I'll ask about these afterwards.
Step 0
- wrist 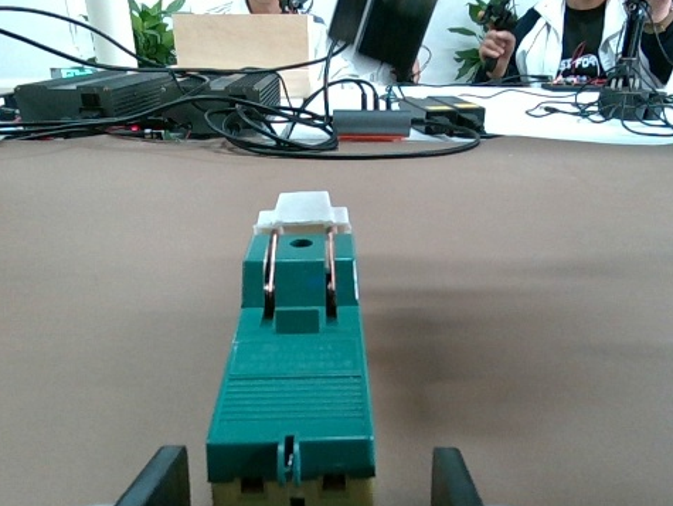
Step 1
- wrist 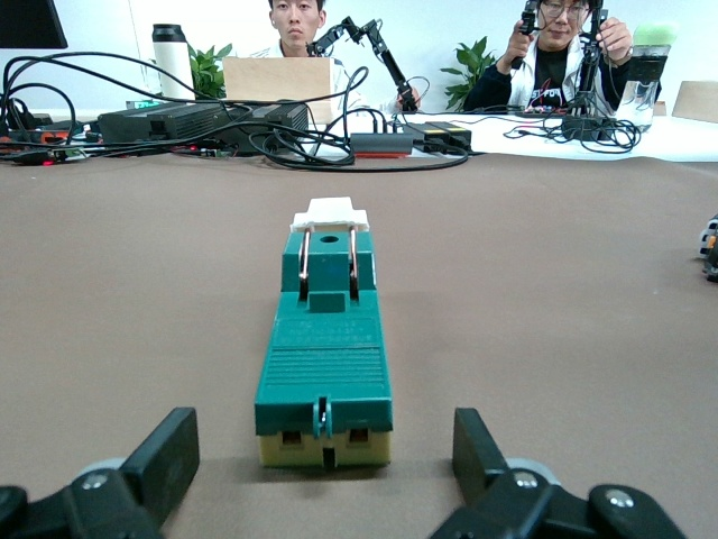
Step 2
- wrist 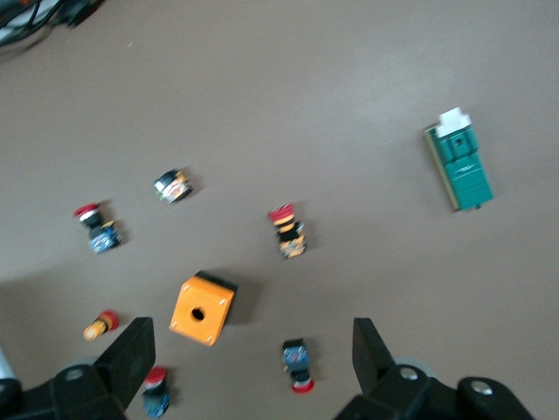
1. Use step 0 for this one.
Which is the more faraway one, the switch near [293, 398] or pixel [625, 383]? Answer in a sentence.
Looking at the switch near [293, 398] and pixel [625, 383], the one further back is pixel [625, 383].
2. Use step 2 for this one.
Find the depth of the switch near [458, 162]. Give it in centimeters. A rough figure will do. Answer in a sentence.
Measured from the camera, the switch near [458, 162] is 44 cm away.
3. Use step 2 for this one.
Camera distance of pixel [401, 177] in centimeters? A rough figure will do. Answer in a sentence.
Pixel [401, 177] has a depth from the camera of 49 cm.
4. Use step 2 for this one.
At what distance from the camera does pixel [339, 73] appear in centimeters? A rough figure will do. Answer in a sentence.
Measured from the camera, pixel [339, 73] is 48 cm away.
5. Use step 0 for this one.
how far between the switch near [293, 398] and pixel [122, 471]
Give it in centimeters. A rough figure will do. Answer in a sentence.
The distance separating the switch near [293, 398] and pixel [122, 471] is roughly 6 cm.
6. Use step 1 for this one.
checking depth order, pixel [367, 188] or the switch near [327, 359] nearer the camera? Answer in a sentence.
When pixel [367, 188] and the switch near [327, 359] are compared by distance to the camera, the closer is the switch near [327, 359].
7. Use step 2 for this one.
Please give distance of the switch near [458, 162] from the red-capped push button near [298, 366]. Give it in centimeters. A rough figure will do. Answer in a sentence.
distance from the switch near [458, 162] to the red-capped push button near [298, 366] is roughly 38 cm
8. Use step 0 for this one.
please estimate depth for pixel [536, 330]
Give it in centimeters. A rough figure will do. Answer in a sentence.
Pixel [536, 330] is at a depth of 24 cm.
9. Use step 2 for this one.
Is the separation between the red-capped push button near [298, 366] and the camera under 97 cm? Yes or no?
Yes.
